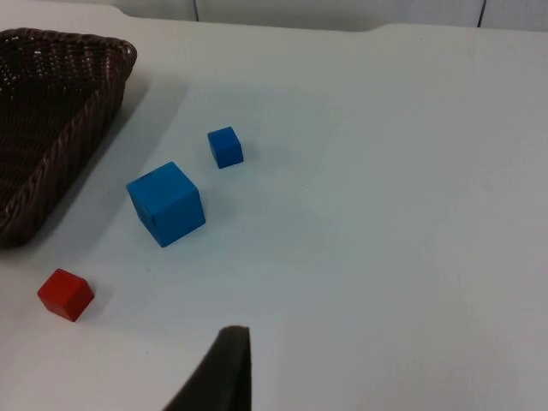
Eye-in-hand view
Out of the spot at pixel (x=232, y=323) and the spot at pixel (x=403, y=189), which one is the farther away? That's the spot at pixel (x=403, y=189).
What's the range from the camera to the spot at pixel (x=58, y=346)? That's 43.6 centimeters.
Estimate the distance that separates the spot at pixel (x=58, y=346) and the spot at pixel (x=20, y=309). 5.7 centimeters
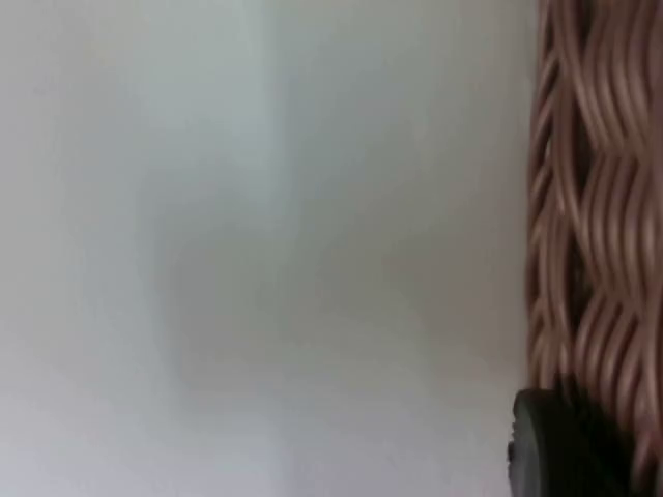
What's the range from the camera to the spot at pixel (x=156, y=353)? That's 12.7 centimeters.
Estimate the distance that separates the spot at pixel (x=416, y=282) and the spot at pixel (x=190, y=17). 7.0 centimeters
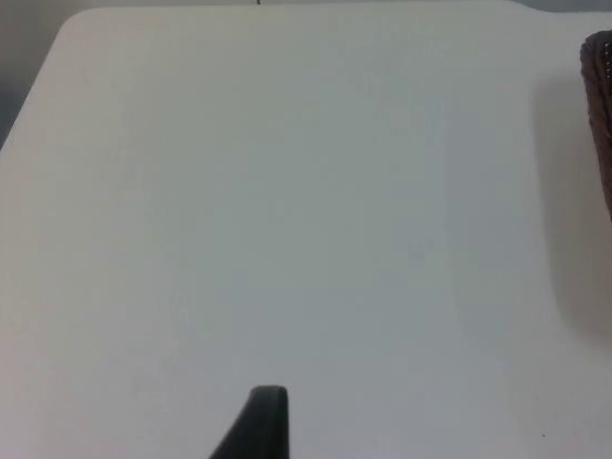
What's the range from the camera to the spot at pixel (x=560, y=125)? That's 60.1 centimeters.
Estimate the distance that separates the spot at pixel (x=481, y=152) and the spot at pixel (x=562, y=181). 7.0 centimeters
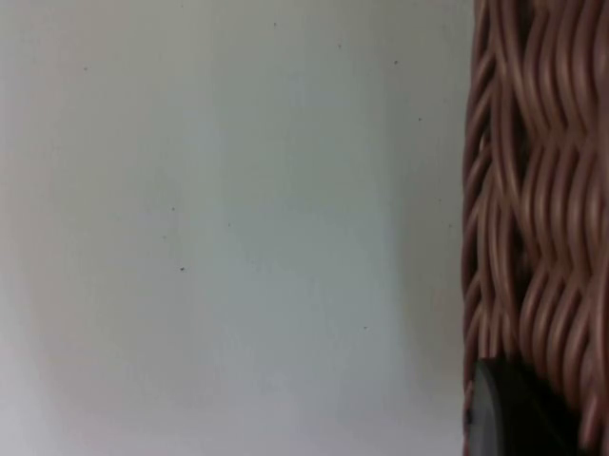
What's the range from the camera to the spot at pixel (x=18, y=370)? That's 23.1 centimeters.
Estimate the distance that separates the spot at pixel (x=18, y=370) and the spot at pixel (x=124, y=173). 8.8 centimeters
